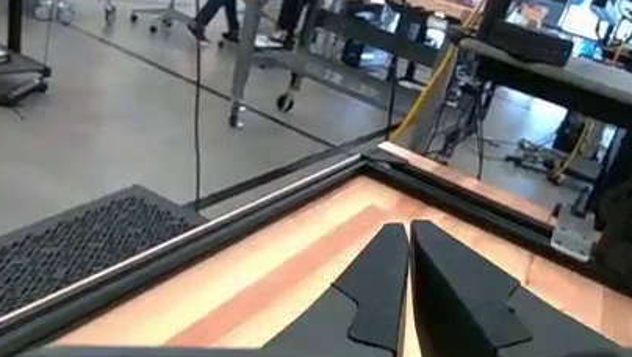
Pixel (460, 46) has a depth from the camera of 98.1 centimetres.
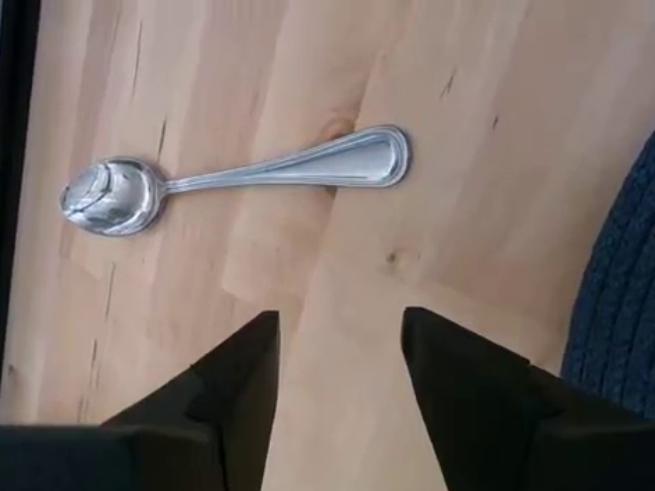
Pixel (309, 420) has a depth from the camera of 18.5 centimetres.
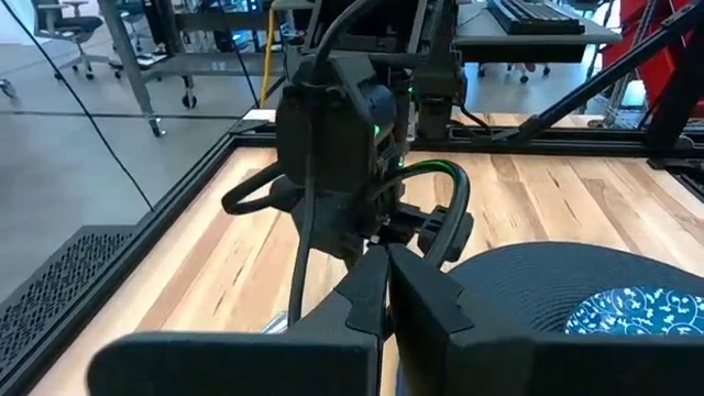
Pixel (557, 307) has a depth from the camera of 35.7 centimetres.
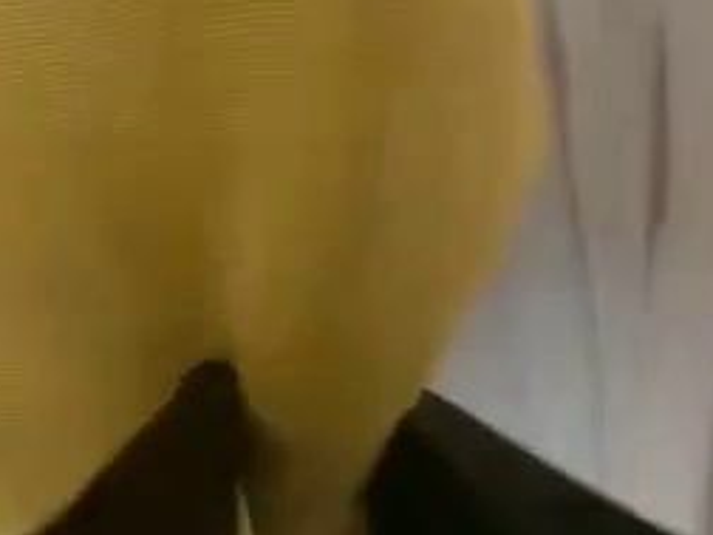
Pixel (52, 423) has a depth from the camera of 10.7 centimetres.
